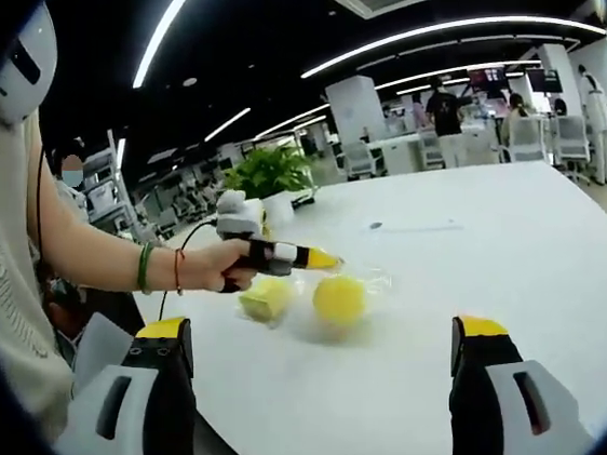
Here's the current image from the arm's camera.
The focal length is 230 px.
the round yellow silicone block physical width = 7.3 cm
front-most of the potted plant, the round yellow silicone block = The round yellow silicone block
spatial distance the round yellow silicone block near (339, 294) to the potted plant near (270, 173) = 63.9 cm
